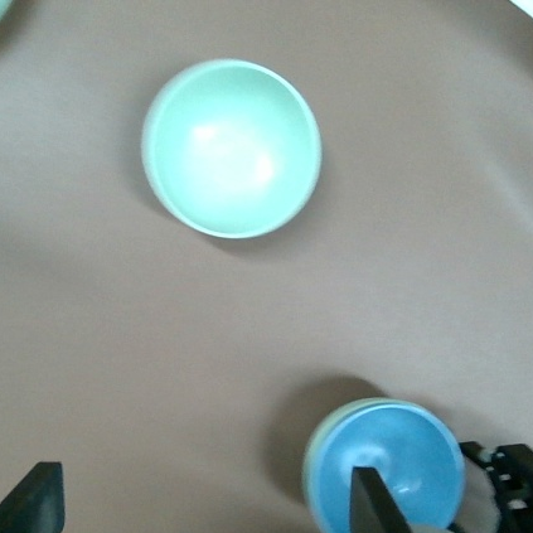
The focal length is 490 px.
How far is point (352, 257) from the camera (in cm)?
45.3
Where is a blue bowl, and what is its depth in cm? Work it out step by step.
Pixel: (389, 435)
Endpoints: (305, 496), (458, 445)
Span in pixels = sqrt((458 - 305)^2 + (496 - 445)^2) = 161 px
True span: about 13.6 cm
Depth = focal length * true span / span in pixels = 490 * 13.6 / 161 = 41.4 cm
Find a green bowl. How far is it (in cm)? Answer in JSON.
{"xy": [229, 137], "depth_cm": 42.4}
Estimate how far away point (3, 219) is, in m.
0.424
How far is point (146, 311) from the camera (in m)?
0.443
